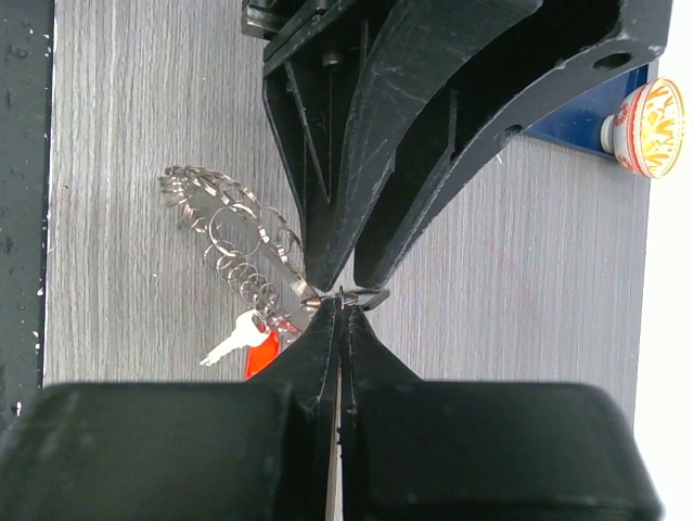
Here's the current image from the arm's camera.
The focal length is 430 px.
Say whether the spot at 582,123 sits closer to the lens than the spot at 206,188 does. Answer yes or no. No.
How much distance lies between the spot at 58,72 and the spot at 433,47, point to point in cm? Roughly 24.3 cm.
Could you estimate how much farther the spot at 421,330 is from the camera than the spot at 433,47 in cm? Roughly 29.9 cm.
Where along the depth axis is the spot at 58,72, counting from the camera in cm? Roughly 23.6 cm.
